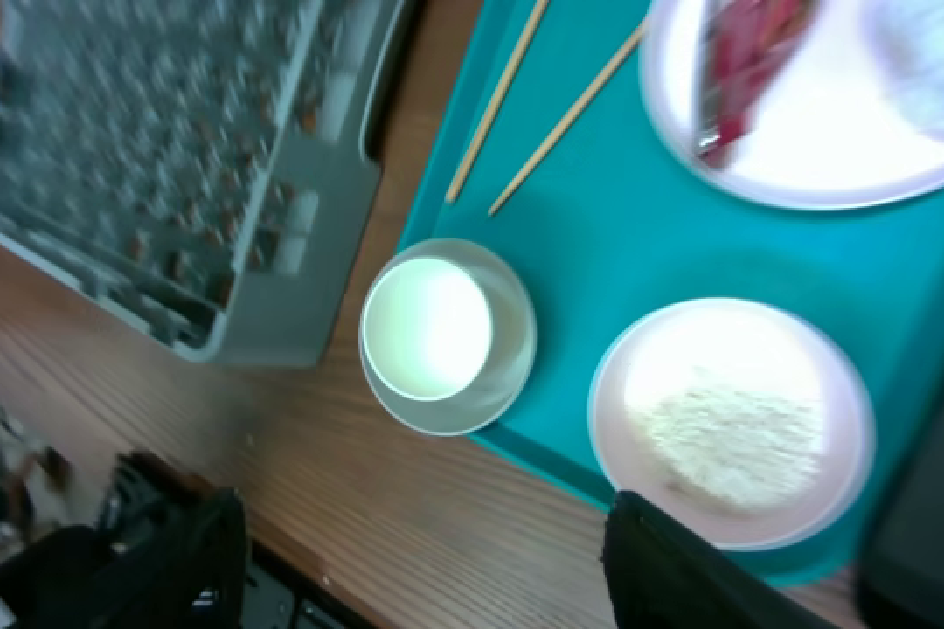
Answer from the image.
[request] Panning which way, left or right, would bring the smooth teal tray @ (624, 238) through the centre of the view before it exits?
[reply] right
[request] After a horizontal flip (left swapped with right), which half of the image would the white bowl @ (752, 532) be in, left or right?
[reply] left
